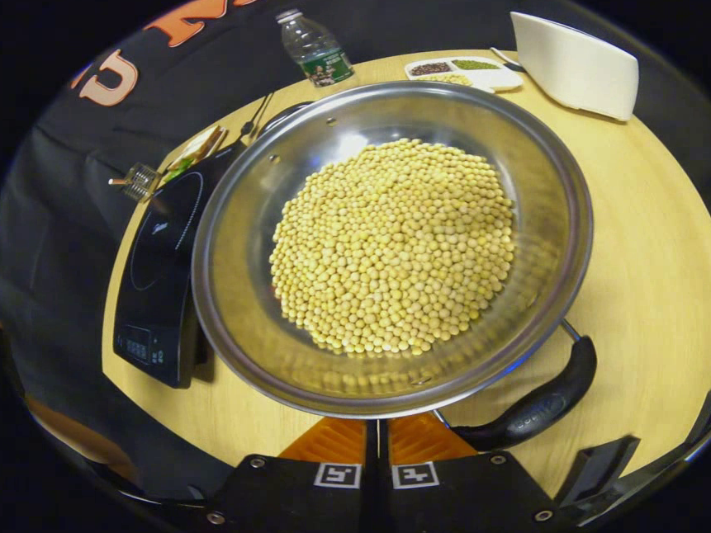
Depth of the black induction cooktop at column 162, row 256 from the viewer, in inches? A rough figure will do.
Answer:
11 inches
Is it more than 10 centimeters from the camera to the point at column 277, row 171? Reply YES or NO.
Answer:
YES
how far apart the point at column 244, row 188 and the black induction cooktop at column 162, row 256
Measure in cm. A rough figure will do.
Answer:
16 centimeters
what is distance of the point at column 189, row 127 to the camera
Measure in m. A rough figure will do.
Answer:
0.62 meters
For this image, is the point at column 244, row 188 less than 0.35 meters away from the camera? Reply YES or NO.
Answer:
YES
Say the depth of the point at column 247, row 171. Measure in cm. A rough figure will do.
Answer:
23 centimeters
